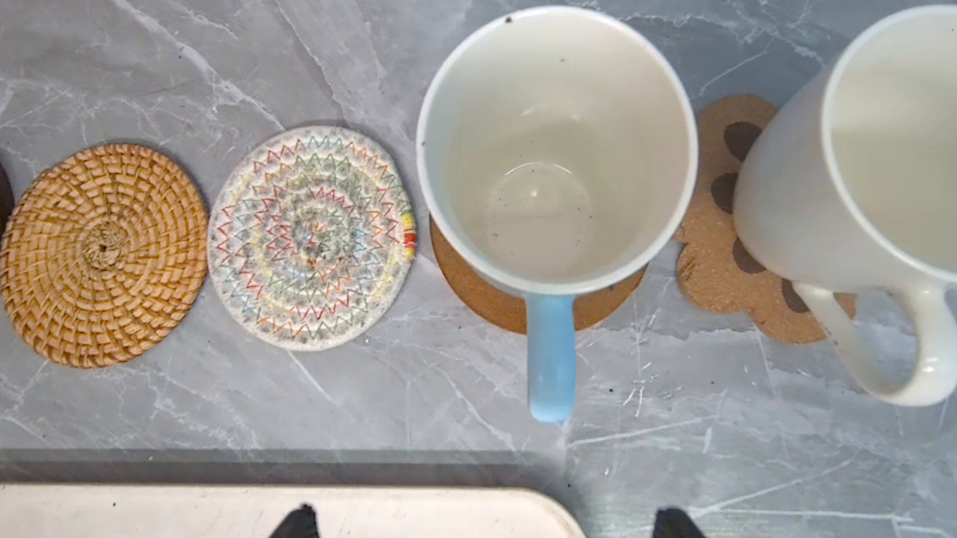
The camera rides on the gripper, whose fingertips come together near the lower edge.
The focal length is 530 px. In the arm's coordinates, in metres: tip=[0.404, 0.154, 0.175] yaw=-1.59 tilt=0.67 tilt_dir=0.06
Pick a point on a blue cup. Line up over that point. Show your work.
Blue cup: at (554, 143)
Spot straight below the gripper: (509, 419)
Offset right in the picture: about 0.022 m
Offset up in the picture: about 0.114 m
Picture right, in the arm's axes = (cos(yaw), sin(yaw)) = (cos(-1.59), sin(-1.59)) = (-0.019, -1.000)
Picture up, in the arm's axes = (-sin(yaw), cos(yaw)) = (1.000, -0.019)
Move = offset right * picture right + offset up * picture up = 0.022 * (-0.019, -1.000) + 0.114 * (1.000, -0.019) = (0.114, -0.024) m
New position = tip + move = (0.404, 0.154) + (0.114, -0.024) = (0.518, 0.130) m
Distance to move = sqrt(0.114^2 + (-0.024)^2) = 0.116 m
Lined up already (within 0.02 m)? 0.116 >= 0.02, so no
